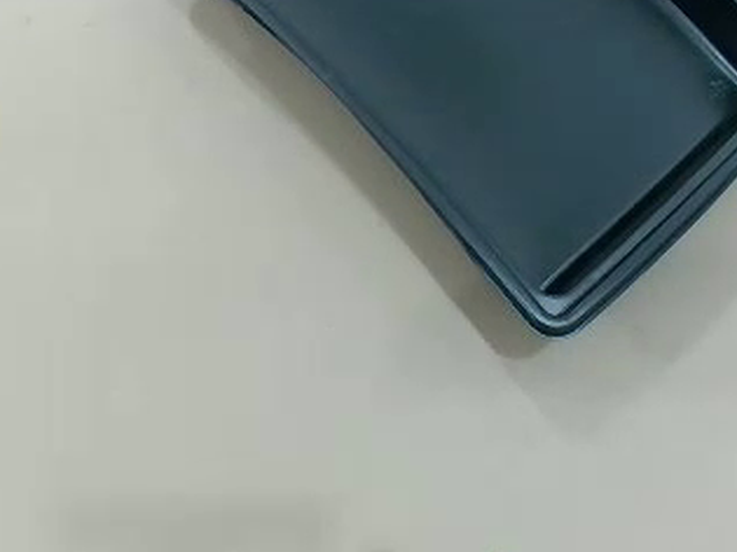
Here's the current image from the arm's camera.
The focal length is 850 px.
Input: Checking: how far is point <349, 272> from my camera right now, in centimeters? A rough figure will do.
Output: About 26 centimeters.
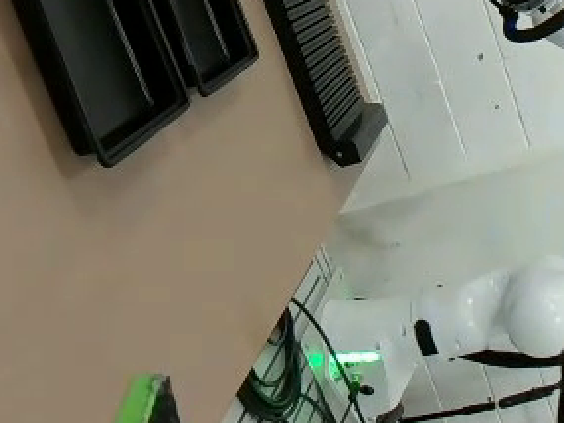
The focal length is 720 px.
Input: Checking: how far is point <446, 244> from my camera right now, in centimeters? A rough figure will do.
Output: About 215 centimeters.
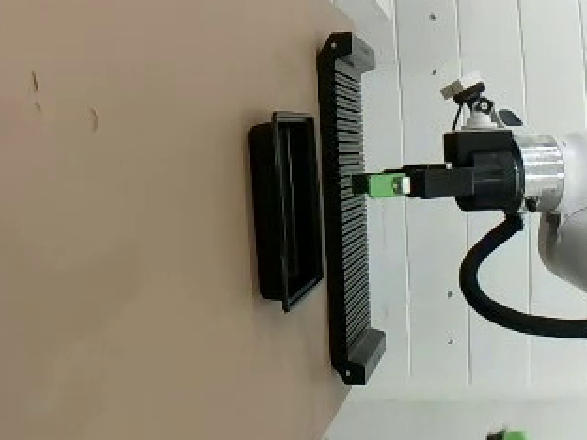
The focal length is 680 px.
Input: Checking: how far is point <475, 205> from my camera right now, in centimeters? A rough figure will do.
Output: About 70 centimeters.
